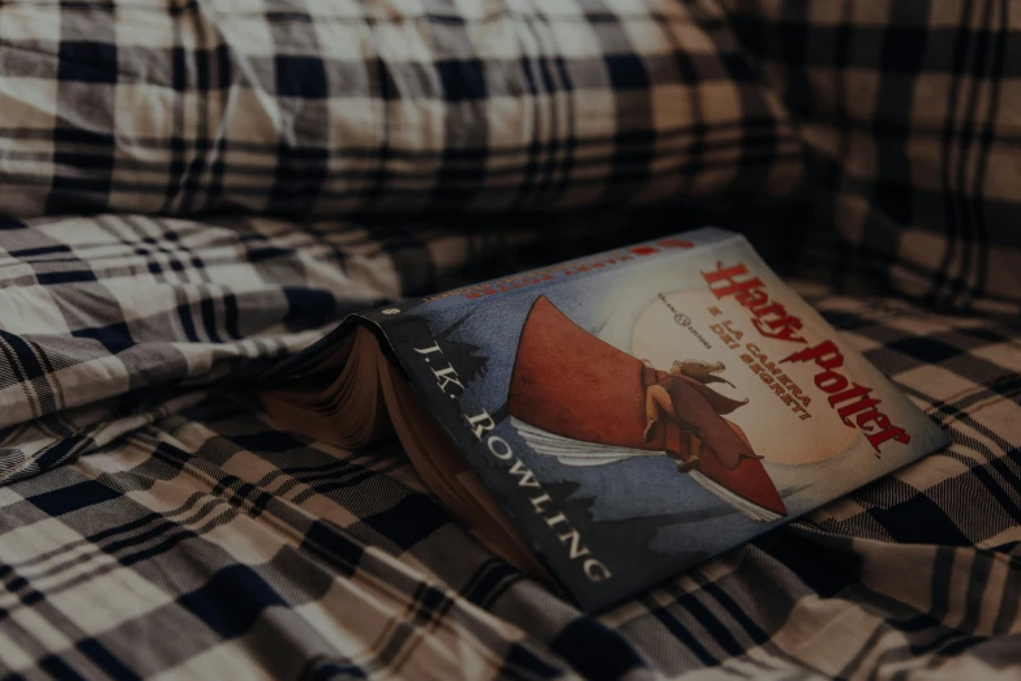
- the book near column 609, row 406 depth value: 55 centimeters
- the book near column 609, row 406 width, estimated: 13 centimeters
